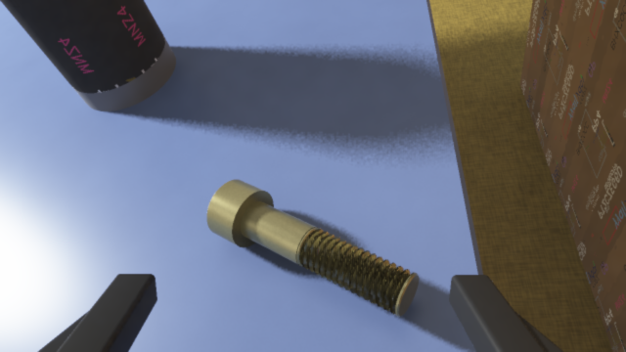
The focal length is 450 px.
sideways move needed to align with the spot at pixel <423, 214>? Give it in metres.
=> Right: 0.047 meters.
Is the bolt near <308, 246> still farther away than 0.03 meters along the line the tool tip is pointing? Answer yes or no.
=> Yes.
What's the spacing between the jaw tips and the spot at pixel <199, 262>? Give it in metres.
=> Approx. 0.098 meters.
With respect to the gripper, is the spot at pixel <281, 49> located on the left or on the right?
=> Left.
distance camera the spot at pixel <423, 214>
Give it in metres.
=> Approx. 0.182 meters.
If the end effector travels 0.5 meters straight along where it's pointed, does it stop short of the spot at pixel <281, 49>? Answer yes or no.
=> No.
